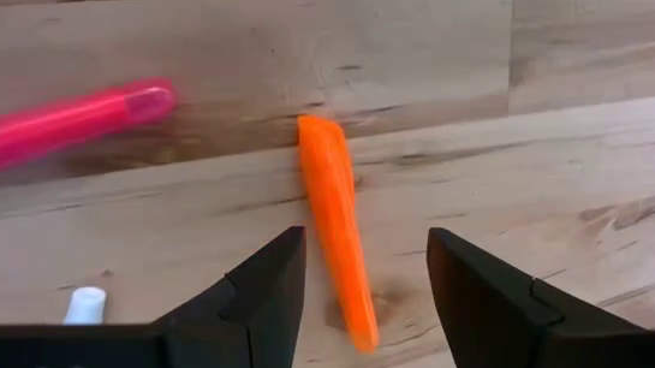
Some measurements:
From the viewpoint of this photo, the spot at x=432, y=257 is 10 centimeters away.
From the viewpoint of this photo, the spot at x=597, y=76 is 14 centimeters away.
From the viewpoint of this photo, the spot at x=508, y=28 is 13 centimeters away.
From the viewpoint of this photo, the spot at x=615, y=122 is 15 centimeters away.
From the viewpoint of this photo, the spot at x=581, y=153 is 15 centimeters away.
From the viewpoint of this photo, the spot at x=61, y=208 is 11 centimeters away.
